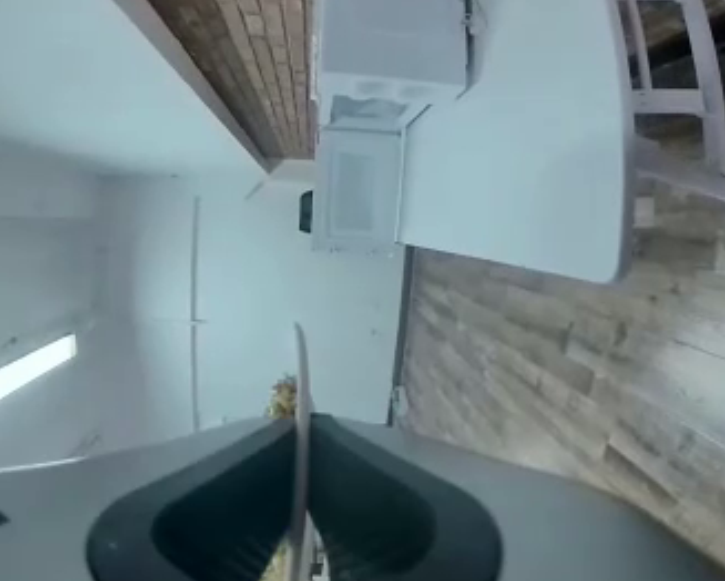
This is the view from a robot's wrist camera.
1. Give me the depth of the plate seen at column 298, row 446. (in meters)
0.103
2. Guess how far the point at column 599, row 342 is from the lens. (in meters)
1.103
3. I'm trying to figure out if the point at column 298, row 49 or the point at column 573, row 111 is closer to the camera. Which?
point at column 573, row 111
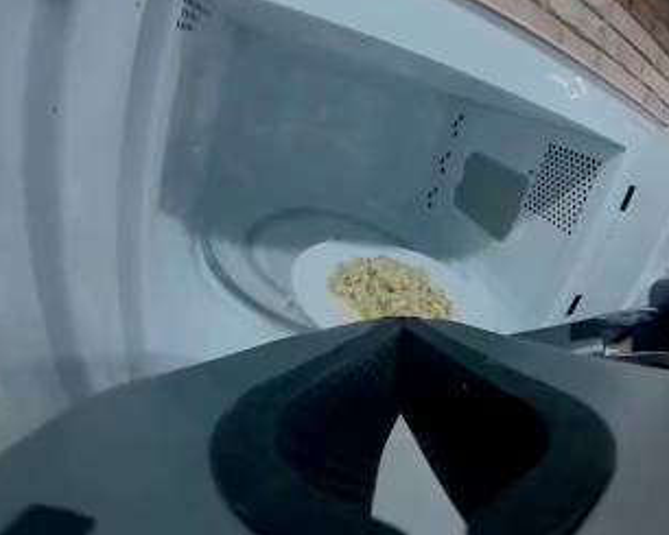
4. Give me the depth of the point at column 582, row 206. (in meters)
0.213
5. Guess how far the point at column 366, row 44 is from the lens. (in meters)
0.120
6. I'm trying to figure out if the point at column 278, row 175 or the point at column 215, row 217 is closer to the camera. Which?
point at column 215, row 217
